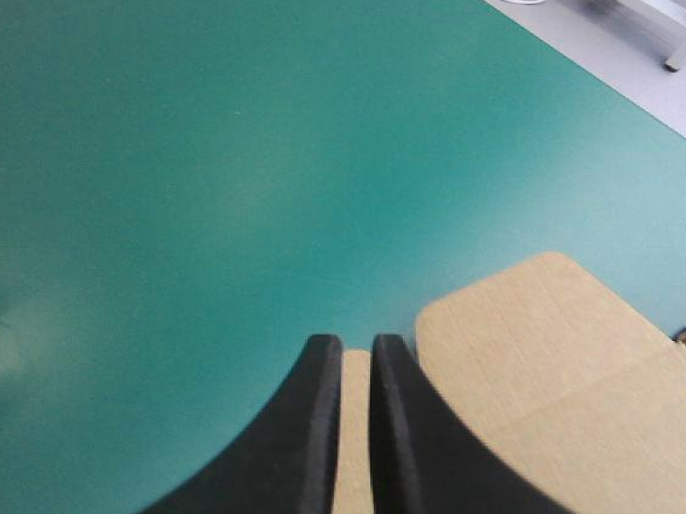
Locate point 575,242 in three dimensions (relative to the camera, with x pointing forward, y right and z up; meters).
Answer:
(0.557, 0.216, 0.014)

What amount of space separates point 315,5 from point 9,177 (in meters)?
0.389

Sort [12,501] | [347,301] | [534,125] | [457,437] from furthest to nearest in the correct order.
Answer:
[534,125] → [347,301] → [12,501] → [457,437]

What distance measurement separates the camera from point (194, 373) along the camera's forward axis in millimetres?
451

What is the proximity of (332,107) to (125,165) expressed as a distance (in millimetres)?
212

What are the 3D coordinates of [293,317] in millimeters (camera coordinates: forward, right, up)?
(483, -40, -48)

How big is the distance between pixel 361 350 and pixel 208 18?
1.392 feet

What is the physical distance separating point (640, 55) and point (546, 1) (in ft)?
1.139

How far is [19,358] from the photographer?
44.1 centimetres

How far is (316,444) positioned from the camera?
81mm

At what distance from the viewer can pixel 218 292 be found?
0.487 metres

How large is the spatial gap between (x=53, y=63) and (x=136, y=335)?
0.316m

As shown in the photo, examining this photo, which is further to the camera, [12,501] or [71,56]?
[71,56]

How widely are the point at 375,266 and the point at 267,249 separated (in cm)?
9.4

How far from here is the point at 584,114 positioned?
2.149 feet

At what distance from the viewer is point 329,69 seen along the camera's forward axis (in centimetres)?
64.4

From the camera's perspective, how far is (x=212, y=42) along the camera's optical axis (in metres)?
0.642

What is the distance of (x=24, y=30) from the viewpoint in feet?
2.009

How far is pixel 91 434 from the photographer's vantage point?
16.56 inches

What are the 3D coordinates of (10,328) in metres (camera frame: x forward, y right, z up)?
(0.452, -0.245, -0.052)

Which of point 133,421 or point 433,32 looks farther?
point 433,32

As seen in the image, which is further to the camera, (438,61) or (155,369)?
(438,61)

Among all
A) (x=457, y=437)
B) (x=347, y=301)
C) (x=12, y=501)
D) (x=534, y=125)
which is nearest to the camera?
(x=457, y=437)
